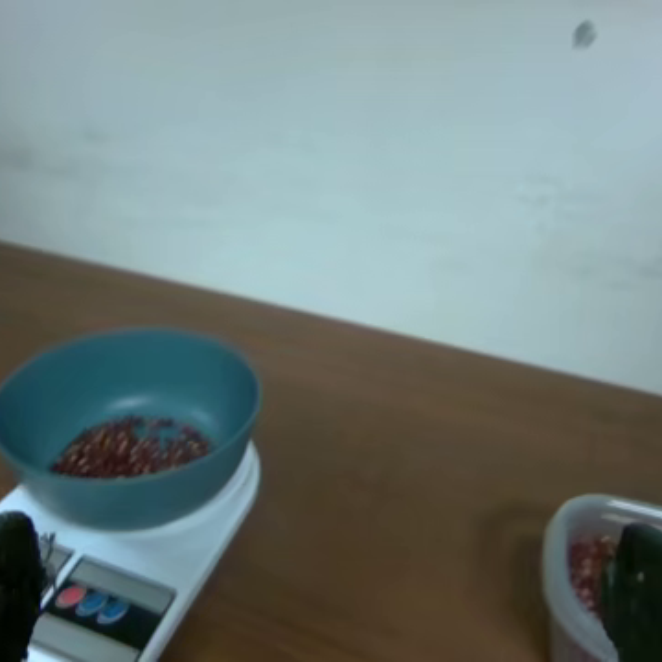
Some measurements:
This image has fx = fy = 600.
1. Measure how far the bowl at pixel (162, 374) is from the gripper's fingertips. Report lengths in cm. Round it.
It measures 39 centimeters.
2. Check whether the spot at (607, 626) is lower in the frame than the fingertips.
Yes.
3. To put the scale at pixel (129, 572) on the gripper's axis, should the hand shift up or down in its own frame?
Go down.
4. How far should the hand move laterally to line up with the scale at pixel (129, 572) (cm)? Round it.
Best guess: 12 centimeters left.
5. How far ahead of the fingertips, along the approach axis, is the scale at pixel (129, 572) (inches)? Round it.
About 8 inches.
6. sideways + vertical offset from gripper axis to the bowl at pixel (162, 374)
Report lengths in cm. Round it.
Move the gripper 13 centimeters left and 15 centimeters down.
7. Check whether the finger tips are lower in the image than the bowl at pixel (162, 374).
Yes.
